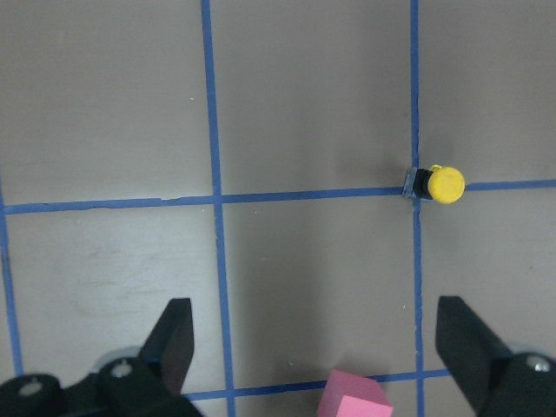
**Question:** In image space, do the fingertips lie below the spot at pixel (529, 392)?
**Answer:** no

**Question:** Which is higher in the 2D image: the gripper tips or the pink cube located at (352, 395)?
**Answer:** the gripper tips

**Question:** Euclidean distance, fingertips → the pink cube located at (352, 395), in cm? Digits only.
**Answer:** 34.8

